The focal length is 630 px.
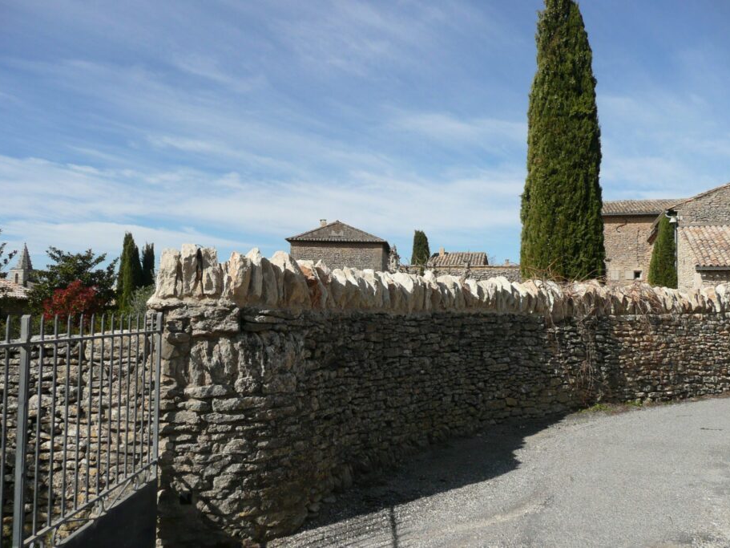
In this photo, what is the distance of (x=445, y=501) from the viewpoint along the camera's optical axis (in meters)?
6.13

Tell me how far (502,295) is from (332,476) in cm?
404

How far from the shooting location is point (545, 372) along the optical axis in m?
9.78

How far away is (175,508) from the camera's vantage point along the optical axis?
4.92 meters

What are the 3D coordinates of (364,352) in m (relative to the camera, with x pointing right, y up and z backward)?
(-0.01, -0.84, -6.71)

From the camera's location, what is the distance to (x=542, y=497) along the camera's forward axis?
6.14 metres

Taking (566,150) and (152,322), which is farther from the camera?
(566,150)

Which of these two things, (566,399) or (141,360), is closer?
(141,360)

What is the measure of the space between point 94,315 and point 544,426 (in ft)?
23.6

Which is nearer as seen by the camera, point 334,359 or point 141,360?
point 141,360

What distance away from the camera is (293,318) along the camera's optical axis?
5585 millimetres

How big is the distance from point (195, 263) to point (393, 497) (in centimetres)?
307

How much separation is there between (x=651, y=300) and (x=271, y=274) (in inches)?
336

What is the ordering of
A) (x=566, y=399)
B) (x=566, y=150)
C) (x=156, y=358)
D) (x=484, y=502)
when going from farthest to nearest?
(x=566, y=150), (x=566, y=399), (x=484, y=502), (x=156, y=358)

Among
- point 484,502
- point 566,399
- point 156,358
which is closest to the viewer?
point 156,358

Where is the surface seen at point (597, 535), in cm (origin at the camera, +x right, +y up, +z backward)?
(190, -214, -516)

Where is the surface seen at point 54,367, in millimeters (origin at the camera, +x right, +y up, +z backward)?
(-1705, -511, -3478)

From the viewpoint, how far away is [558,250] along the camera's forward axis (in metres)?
15.9

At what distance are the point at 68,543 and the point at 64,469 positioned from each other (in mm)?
512

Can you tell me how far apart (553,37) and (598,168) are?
12.0 ft

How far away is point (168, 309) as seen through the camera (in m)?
5.00

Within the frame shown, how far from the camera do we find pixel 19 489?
331 centimetres

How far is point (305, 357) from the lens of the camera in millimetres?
5725
